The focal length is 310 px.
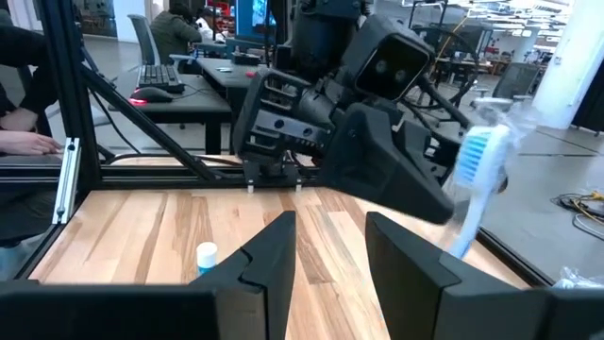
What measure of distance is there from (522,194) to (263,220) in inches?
128.36

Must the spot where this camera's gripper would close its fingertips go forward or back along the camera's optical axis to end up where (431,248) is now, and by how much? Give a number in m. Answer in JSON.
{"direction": "back", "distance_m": 0.035}

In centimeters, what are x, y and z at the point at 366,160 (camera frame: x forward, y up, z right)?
(19.5, 0.7, 4.1)

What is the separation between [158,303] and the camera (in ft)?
0.114

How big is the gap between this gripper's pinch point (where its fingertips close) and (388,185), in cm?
8.4

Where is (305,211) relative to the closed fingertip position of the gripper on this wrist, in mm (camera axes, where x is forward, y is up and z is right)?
(520, -63, -5)

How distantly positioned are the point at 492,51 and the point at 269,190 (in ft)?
18.833

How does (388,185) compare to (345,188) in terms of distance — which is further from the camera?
(345,188)

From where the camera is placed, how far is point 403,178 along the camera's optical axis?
6.92 inches

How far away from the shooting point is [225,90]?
111.5 centimetres

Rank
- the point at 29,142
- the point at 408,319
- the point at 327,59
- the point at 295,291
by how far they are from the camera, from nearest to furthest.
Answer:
the point at 408,319 → the point at 327,59 → the point at 295,291 → the point at 29,142

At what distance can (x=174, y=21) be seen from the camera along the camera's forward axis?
305.3 centimetres

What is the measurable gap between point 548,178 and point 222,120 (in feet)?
12.781

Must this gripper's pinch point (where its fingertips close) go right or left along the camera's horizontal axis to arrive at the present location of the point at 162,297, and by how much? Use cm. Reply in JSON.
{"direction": "left", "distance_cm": 2.7}

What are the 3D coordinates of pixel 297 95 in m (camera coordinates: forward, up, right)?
(0.188, 0.046, -0.003)

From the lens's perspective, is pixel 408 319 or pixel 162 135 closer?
pixel 408 319

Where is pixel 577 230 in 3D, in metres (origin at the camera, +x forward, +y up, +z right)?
(2.453, -0.483, 2.223)

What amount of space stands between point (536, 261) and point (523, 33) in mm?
4440

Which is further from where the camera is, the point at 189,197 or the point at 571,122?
the point at 571,122

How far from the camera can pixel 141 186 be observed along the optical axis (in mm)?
627

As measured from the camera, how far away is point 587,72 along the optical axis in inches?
185.83

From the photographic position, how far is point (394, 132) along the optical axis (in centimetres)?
21.7

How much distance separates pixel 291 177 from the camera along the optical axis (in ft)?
2.322

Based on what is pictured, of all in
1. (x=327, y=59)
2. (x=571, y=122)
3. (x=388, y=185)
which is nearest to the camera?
(x=388, y=185)

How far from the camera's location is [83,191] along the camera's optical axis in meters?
0.589

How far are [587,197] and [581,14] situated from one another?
10.954 feet

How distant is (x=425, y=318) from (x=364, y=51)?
183 millimetres
